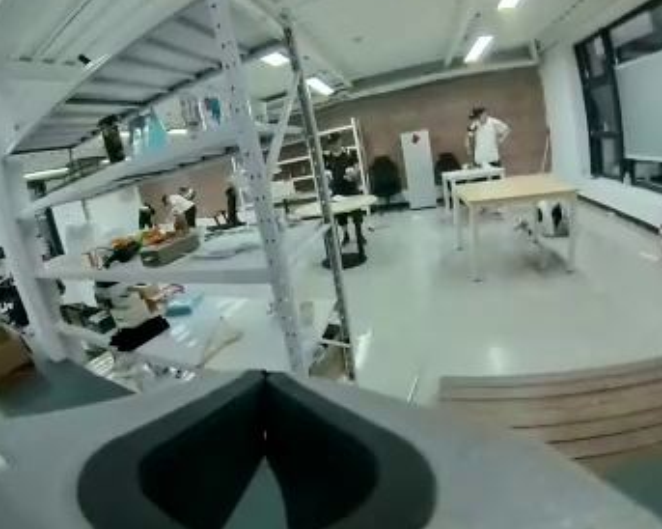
The spot at pixel (253,246) sits one hundred three centimetres from the camera.
From the viewpoint of this photo, the spot at pixel (128,313) is one hundred thirty-one centimetres away.
The depth of the spot at pixel (201,47) is eighty-eight centimetres.
From where the picture was taken, the spot at pixel (62,342) is about one hundred fifty-seven centimetres away.
Of the two, the spot at pixel (53,338) and the spot at pixel (284,10), the one nearest the camera is the spot at pixel (284,10).
The direct distance between the spot at pixel (271,333) and the spot at pixel (201,47) works out to one hundred twenty-six centimetres.
The estimated distance from the spot at pixel (128,313) to the spot at pixel (62,342) is ninety-seven centimetres.
